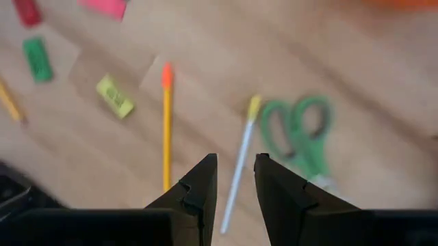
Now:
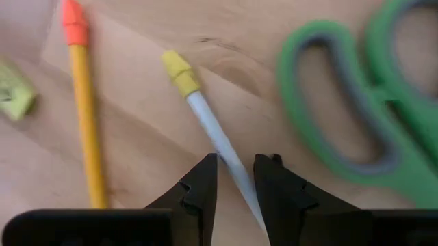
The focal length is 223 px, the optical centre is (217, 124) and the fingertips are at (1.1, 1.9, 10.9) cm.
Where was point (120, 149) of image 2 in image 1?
[179, 140]
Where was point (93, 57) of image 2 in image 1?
[173, 93]
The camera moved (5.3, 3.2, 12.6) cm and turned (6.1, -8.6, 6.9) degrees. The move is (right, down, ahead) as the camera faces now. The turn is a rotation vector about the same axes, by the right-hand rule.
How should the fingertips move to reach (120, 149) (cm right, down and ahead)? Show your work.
In image 1: (179, 140)
Lens distortion: small
Without the rotation = (179, 140) rotated by (-6.1, 8.6, -6.9) degrees = (216, 166)
Shift in x = 216 - 120 = 96 px
Pixels from centre = 216 - 217 = -1 px
Depth = (focal length * move right - pixels from centre * move ahead) / shift = (223 * 5.3 - (-1) * 12.6) / 96 = (1181.9 - (-12.6)) / 96 = 1194.5 / 96 = 12.4 cm
Right of the camera = (x - centre x) * depth / focal length = (120 - 217) * 12.4 / 223 = -5.4 cm
Down from the camera = (y - centre y) * depth / focal length = (149 - 124) * 12.4 / 223 = 1.4 cm
From the fingertips = (right, down, depth) - fingertips = (-5.4, 1.4, 12.4) - (1.1, 1.9, 10.9) = (-6.5, -0.5, 1.5) cm
If I closed now, would that point be between the fingertips? no
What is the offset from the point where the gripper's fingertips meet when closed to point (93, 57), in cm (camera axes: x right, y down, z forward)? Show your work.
In image 1: (173, 93)
Lens distortion: small
Without the rotation = (173, 93) rotated by (-6.1, 8.6, -6.9) degrees = (205, 121)
Shift in x = 205 - 93 = 112 px
Pixels from centre = 205 - 217 = -12 px
Depth = (focal length * move right - pixels from centre * move ahead) / shift = (223 * 5.3 - (-12) * 12.6) / 112 = (1181.9 - (-151.2)) / 112 = 1333.1 / 112 = 11.9 cm
Right of the camera = (x - centre x) * depth / focal length = (93 - 217) * 11.9 / 223 = -6.6 cm
Down from the camera = (y - centre y) * depth / focal length = (57 - 124) * 11.9 / 223 = -3.6 cm
From the fingertips = (right, down, depth) - fingertips = (-6.6, -3.6, 11.9) - (1.1, 1.9, 10.9) = (-7.7, -5.5, 1.0) cm
If I closed now, would that point be between the fingertips? no
